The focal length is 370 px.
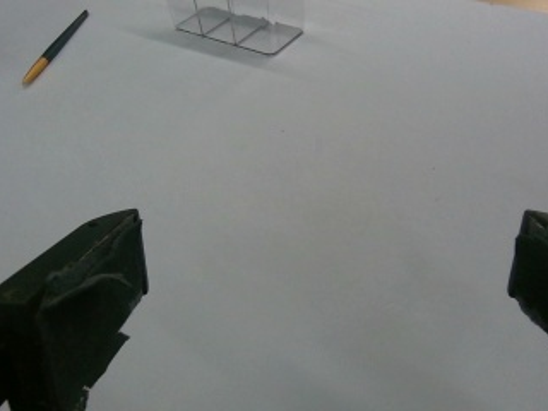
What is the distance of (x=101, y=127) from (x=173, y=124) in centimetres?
5.6

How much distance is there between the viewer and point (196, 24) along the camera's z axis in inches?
14.40

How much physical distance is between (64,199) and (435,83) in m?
0.288

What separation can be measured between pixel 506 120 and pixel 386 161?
9.9 cm

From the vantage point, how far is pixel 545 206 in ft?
0.684

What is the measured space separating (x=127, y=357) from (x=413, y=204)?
0.174 m

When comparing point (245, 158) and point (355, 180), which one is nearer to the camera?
point (355, 180)

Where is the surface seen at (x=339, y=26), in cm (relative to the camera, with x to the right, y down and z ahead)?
(6.6, -18.0, 36.9)

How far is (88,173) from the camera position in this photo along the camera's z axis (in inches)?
10.19

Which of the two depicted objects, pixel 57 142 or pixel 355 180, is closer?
pixel 355 180

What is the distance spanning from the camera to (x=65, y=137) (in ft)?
0.934

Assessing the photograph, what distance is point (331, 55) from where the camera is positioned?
0.334 m

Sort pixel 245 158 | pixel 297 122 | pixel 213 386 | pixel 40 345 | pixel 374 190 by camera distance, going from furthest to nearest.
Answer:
pixel 297 122 > pixel 245 158 > pixel 374 190 > pixel 213 386 > pixel 40 345

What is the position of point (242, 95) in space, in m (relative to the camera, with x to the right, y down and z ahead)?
(-0.025, -0.090, 0.304)

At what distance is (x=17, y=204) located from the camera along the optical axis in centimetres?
24.5

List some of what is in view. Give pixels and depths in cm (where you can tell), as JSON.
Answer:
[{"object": "clear holder", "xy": [237, 26]}, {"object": "pen", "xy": [55, 47], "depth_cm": 36.9}]

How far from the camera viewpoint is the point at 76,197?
24.5 cm

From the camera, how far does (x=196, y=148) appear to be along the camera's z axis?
26.7 centimetres
